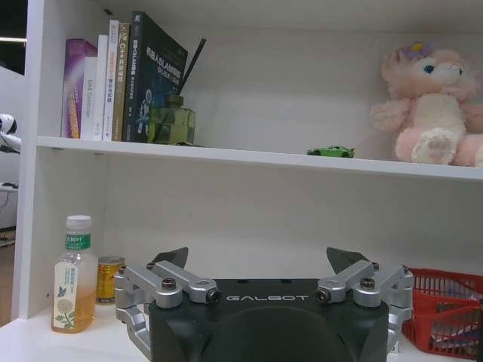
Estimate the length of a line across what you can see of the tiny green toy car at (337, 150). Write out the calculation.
Actual span ≈ 7.9 cm
Edge pixels: (309, 149), (354, 152)
Span in the image = √((354 - 309)² + (152 - 149)²) = 45 px
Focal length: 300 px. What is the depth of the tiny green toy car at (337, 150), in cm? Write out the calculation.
Depth = focal length · actual span / span in the image = 300 · 7.9 / 45 = 52.7 cm
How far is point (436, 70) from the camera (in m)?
0.576
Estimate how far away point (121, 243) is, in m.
0.778
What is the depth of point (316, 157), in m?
0.489
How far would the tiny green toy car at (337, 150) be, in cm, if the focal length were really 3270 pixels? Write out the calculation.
Depth = focal length · actual span / span in the image = 3270 · 7.9 / 45 = 574.1 cm
